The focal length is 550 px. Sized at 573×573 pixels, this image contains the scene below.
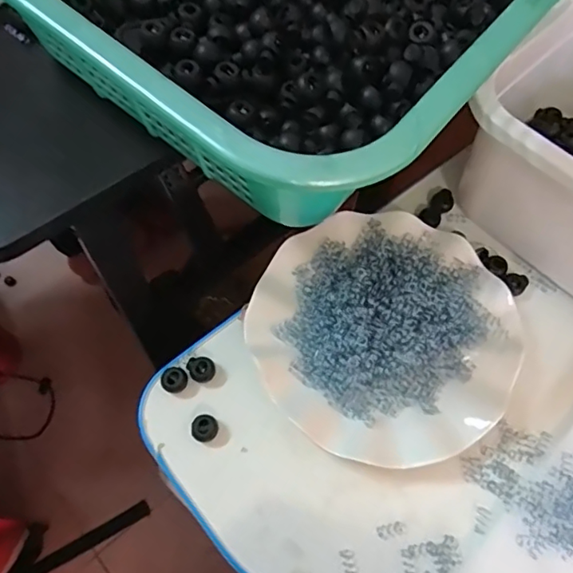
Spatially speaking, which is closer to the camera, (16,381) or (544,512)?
(544,512)

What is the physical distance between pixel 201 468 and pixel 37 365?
34.26 inches

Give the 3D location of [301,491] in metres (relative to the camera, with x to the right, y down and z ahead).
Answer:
(0.010, 0.134, 0.355)

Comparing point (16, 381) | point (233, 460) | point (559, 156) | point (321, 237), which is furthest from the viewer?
point (16, 381)

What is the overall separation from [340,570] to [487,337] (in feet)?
0.602

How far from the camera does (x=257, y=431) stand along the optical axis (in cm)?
36.9

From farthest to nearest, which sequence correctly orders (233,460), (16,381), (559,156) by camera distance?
1. (16,381)
2. (233,460)
3. (559,156)

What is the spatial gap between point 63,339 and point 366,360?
2.970 feet

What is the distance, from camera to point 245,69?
325mm

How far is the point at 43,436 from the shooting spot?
1.030 meters

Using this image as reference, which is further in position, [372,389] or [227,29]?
[372,389]

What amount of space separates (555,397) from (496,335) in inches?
2.44

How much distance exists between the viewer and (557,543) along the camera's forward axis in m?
0.338

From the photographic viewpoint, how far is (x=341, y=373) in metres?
0.367

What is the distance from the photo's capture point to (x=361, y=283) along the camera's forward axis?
38.5cm

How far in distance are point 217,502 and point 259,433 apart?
51 millimetres

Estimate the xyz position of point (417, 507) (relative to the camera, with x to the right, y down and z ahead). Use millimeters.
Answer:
(85, 143, 353)

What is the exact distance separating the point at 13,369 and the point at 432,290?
0.919 meters

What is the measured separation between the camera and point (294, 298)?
1.300 feet

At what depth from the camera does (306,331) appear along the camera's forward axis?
15.16 inches

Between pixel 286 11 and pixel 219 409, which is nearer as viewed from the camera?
pixel 286 11

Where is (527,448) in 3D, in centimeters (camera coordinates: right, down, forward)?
(16.4, 11.0, 37.3)

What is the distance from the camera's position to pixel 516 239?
0.430 metres
